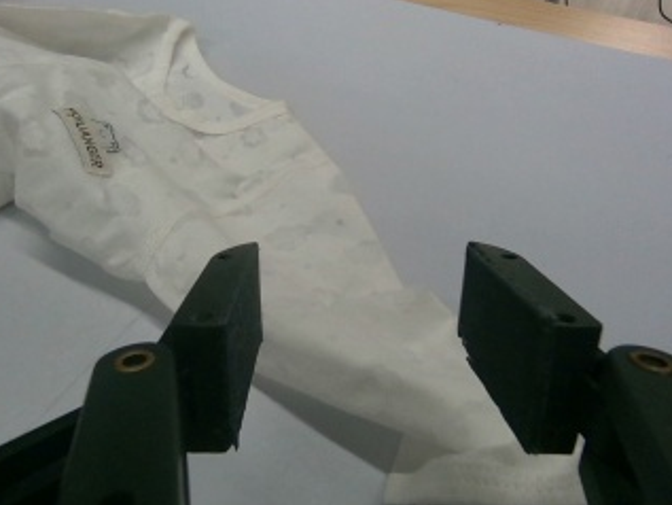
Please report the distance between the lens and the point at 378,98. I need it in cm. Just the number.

28.9

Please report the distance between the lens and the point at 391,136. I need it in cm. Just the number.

26.7

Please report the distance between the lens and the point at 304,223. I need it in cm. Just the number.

22.4

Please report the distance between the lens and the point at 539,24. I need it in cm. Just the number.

38.5

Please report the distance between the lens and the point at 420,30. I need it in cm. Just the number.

34.0

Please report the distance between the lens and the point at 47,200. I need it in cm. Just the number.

18.7

